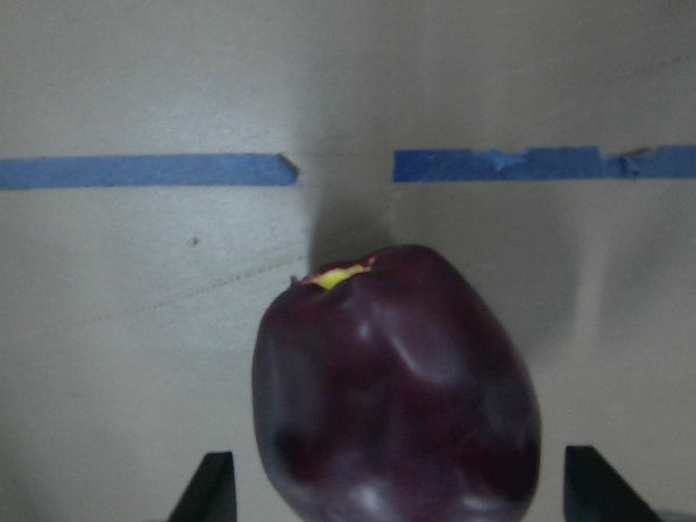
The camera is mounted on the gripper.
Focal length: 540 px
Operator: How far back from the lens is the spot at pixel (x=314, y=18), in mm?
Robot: Roughly 143 mm.
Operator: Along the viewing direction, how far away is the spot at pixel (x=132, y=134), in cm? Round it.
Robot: Roughly 16 cm from the viewpoint.
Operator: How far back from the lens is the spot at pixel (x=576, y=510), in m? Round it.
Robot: Close to 0.14 m.
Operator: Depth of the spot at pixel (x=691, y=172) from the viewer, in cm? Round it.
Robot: Maybe 15 cm.
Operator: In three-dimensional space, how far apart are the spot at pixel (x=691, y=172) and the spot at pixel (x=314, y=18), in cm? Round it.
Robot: Best guess: 12 cm.
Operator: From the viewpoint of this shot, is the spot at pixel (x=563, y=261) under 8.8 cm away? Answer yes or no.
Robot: No
